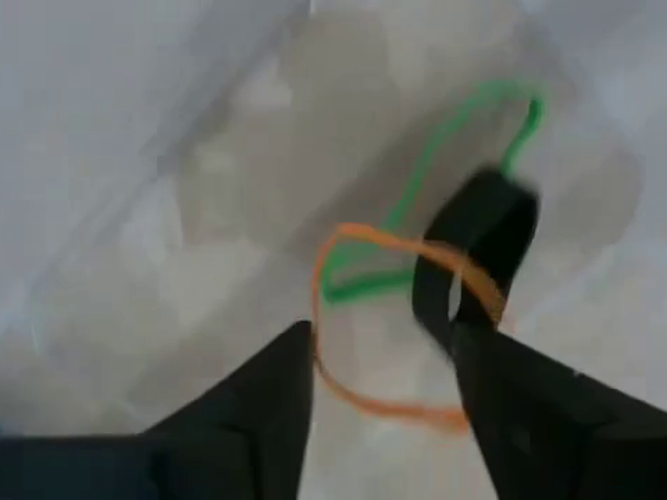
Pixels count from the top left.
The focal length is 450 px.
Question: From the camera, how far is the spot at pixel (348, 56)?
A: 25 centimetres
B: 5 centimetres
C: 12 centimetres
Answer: C

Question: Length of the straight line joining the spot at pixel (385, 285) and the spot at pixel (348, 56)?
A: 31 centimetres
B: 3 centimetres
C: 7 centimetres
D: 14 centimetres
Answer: C

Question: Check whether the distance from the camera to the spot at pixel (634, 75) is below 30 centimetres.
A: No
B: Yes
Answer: B

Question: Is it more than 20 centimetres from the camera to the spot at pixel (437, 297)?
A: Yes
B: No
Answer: B

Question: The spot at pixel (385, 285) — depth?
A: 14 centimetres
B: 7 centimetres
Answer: A

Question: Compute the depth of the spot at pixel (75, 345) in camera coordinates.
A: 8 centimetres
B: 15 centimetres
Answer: B

